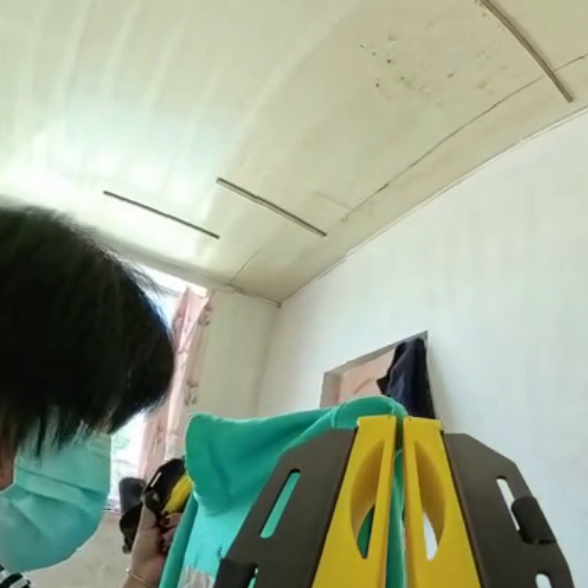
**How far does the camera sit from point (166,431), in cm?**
It's 361.0 centimeters away.

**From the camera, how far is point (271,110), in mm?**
2375 millimeters.

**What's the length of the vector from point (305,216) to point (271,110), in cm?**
Approximately 104.8 centimeters.

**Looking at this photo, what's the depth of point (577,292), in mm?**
Close to 1455 millimeters.

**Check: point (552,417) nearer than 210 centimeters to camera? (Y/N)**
Y

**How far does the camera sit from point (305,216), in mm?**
Somewhere near 3270 millimeters.

